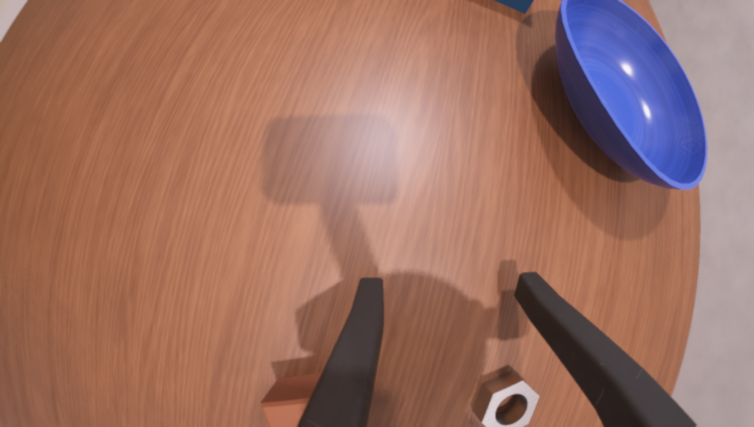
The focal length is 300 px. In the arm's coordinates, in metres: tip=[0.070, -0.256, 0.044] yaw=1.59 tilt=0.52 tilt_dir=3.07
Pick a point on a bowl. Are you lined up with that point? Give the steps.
Bowl: pixel (630, 92)
Spot straight below the gripper: (444, 286)
Error right in the picture ≈ 0.151 m
Error up in the picture ≈ 0.119 m
Picture right, in the arm's axes = (cos(yaw), sin(yaw)) = (cos(1.59), sin(1.59)) = (-0.019, 1.000)
Picture up, in the arm's axes = (-sin(yaw), cos(yaw)) = (-1.000, -0.019)
Move = error right × picture right + error up × picture up = 0.151 × (-0.019, 1.000) + 0.119 × (-1.000, -0.019) = (-0.122, 0.149) m
New position = tip + move = (0.070, -0.256) + (-0.122, 0.149) = (-0.052, -0.107) m
Length of the move = √((-0.122)² + 0.149²) = 0.193 m
Lined up (within 0.02 m)? 0.193 ≥ 0.02, so no
